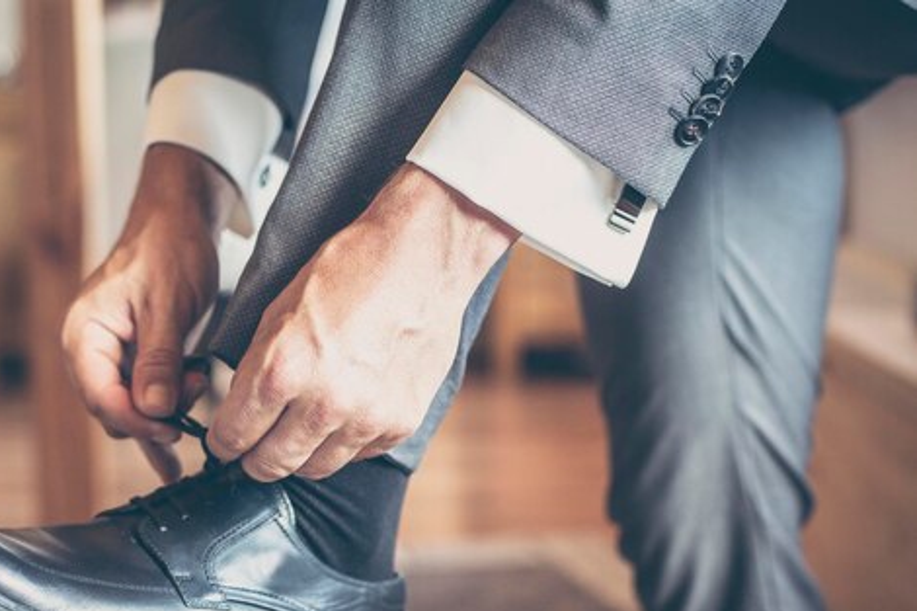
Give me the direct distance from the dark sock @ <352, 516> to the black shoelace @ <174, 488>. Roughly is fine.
4 inches.

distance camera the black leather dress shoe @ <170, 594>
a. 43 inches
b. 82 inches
a. 43 inches

